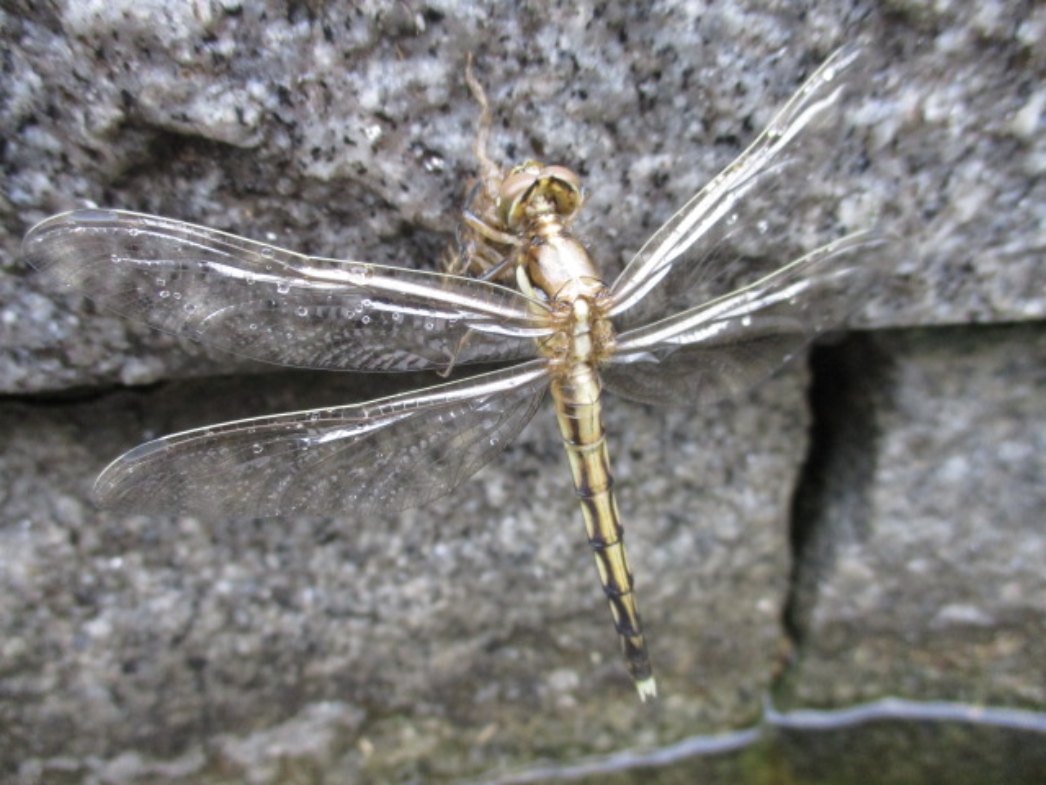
(1) Can you tell whether the dragonfly at (461,326) is broader than 3 centimetres? Write 1 for yes and 0 for no.
Solution: 1
(2) How far away does the dragonfly at (461,326) sit from the point where this was shot (centimeters)?
Solution: Roughly 10.2 centimetres
